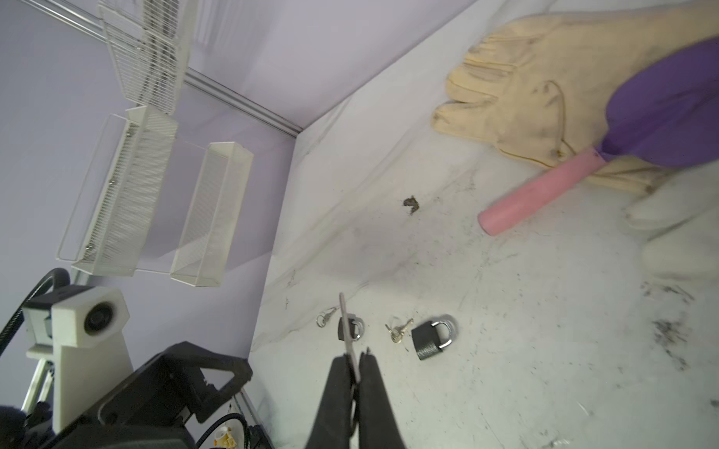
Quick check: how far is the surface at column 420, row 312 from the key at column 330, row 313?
roughly 7.7 in
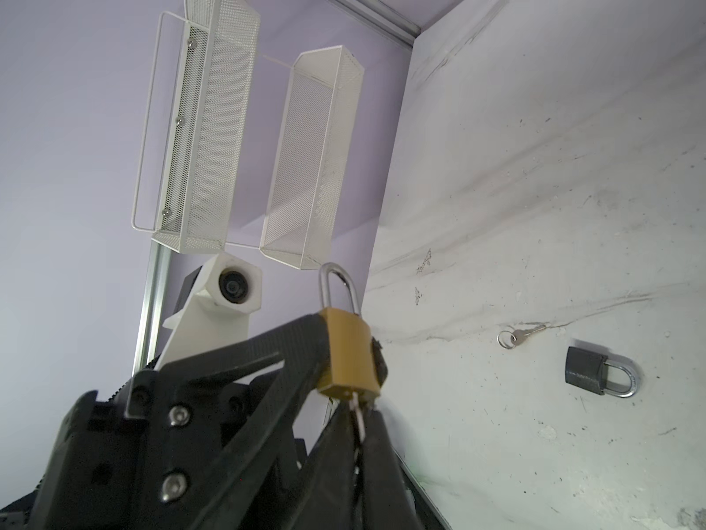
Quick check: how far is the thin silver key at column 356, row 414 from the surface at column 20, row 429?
roughly 27.3 in
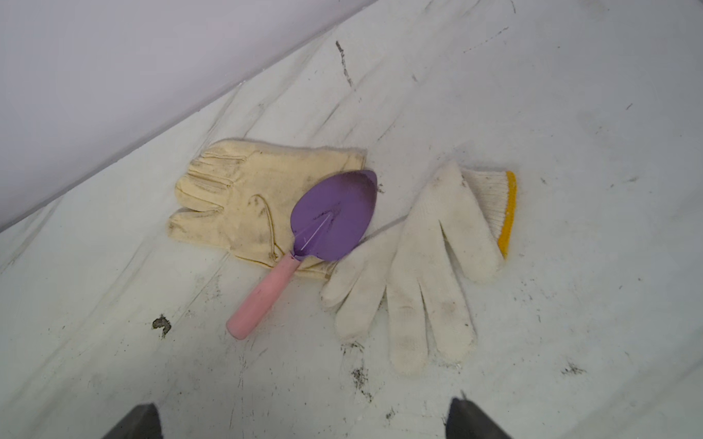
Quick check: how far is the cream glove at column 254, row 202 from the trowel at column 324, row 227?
roughly 4.1 in
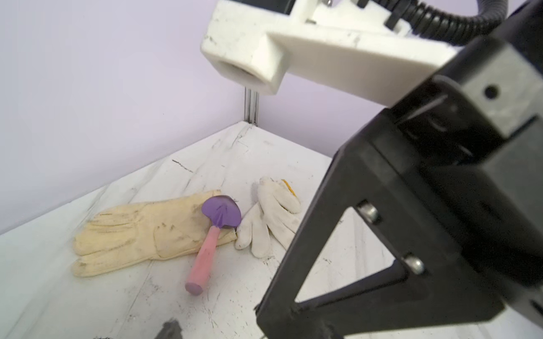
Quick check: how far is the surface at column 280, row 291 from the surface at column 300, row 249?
roughly 0.7 in
